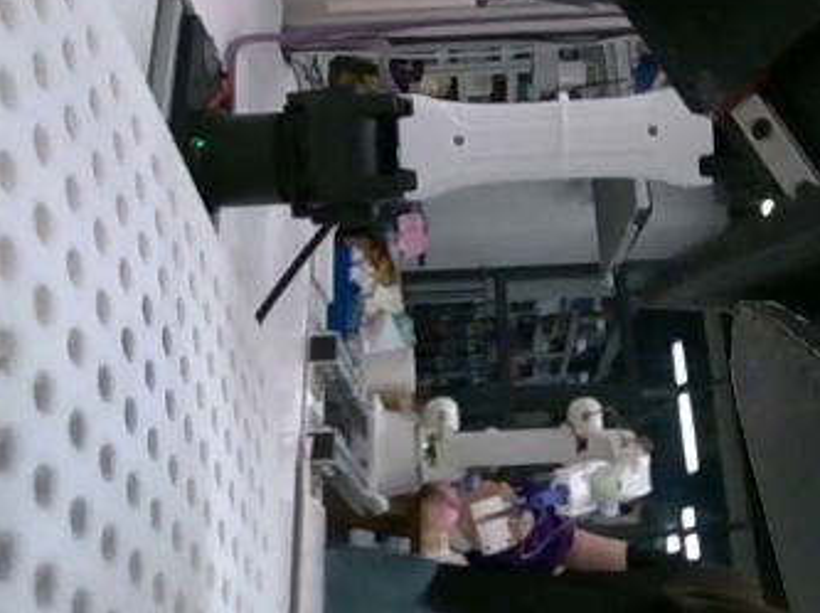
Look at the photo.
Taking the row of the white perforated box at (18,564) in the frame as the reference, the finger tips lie above it.
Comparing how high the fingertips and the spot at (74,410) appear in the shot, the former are higher.
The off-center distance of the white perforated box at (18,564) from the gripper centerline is 4cm to the left.
